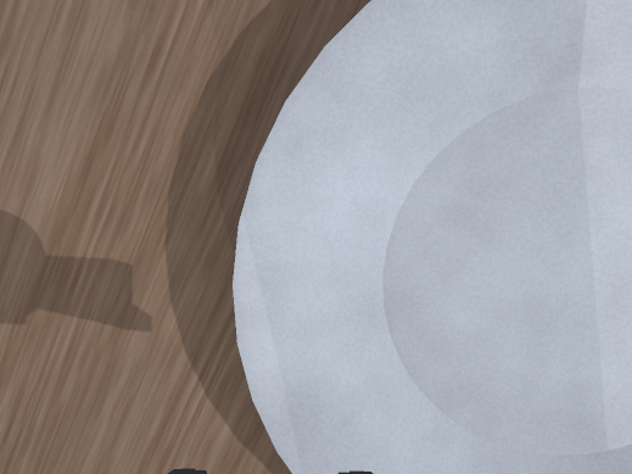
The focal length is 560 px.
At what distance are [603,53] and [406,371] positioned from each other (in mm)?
94

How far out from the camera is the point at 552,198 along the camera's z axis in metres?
0.149

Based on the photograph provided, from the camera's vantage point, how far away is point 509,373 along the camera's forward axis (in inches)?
6.25

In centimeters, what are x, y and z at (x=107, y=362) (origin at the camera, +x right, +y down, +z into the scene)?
(-6.1, 3.7, 16.3)

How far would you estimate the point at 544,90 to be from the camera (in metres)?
0.144

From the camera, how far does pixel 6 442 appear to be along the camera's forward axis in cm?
16.8

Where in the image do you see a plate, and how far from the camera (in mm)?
[541, 238], 151 mm

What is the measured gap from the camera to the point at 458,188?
149 mm

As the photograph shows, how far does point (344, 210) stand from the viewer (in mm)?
143

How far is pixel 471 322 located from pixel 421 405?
1.07 inches

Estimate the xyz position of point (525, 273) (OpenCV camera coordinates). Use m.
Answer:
(0.055, 0.010, 0.153)

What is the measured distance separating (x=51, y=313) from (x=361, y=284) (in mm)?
90

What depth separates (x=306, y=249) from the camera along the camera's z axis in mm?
142

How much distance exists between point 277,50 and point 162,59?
3.0cm

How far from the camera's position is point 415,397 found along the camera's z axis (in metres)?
0.159
